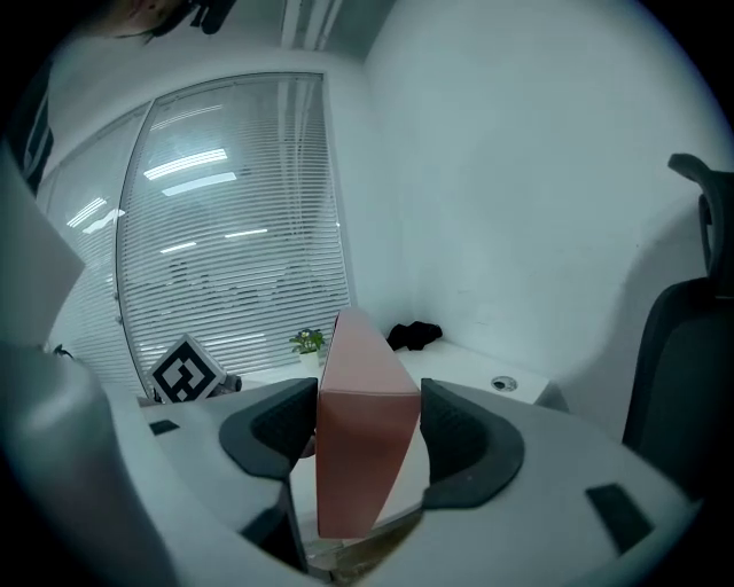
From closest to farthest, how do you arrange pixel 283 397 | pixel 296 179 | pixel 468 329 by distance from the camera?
1. pixel 283 397
2. pixel 468 329
3. pixel 296 179

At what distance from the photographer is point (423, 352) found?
1.965 feet

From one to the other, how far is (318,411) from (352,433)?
0.022 meters

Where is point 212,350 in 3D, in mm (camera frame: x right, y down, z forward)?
(-628, 228, 545)

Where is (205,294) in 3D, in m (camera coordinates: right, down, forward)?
(-0.639, 0.001, 0.537)

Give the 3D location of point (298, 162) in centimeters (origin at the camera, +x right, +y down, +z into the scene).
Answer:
(-31.6, -60.1, 65.0)

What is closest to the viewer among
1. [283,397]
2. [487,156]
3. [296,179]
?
[283,397]

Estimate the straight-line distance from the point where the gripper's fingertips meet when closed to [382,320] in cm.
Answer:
67.5

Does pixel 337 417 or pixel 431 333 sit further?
pixel 431 333

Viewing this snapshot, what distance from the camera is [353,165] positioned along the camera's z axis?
70.2cm

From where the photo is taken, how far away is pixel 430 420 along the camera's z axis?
0.071 m

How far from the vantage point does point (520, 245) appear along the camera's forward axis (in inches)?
13.53

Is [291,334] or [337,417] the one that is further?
[291,334]

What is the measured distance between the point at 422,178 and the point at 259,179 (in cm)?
67.9

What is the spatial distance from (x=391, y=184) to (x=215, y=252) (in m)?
0.846

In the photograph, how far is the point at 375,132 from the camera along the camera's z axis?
73.2 centimetres

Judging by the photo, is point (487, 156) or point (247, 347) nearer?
point (487, 156)

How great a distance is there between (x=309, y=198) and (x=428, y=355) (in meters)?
0.794

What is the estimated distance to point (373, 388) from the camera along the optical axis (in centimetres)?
8.1

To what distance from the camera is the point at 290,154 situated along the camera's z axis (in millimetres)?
631

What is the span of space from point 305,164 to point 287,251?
42.4cm

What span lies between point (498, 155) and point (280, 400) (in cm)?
61.4

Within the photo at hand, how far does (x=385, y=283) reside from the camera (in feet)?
2.542

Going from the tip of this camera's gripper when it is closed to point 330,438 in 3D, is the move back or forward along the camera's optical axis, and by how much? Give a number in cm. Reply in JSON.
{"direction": "back", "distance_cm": 3.3}

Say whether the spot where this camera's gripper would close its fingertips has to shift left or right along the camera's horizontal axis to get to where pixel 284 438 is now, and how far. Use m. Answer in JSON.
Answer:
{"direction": "left", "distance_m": 0.028}

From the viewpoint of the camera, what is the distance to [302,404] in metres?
0.070

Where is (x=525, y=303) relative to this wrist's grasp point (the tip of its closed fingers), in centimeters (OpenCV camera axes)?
(40.9, -2.9, 24.7)
